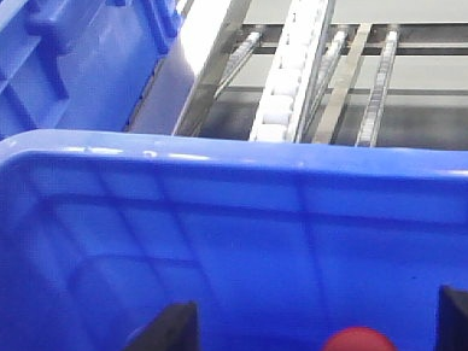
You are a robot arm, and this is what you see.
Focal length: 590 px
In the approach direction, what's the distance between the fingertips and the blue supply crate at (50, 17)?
approx. 11.3 inches

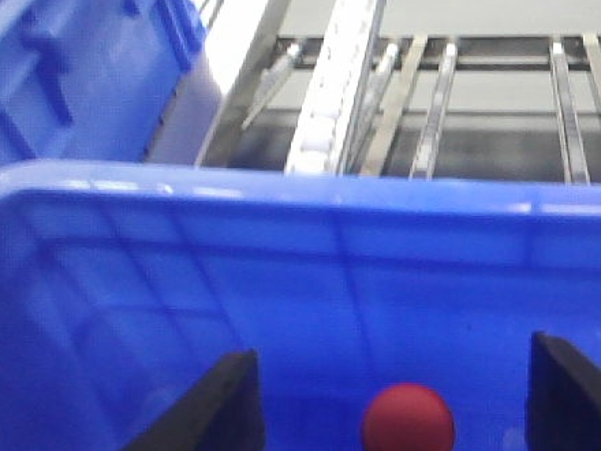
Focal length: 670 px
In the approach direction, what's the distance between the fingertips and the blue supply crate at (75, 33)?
approx. 11.8 inches

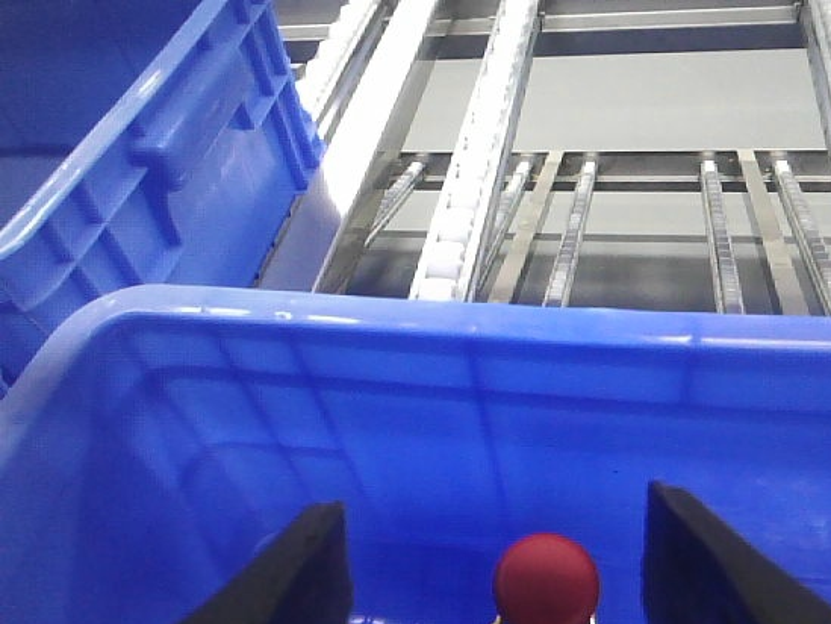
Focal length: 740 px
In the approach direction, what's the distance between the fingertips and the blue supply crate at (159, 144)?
approx. 11.2 inches

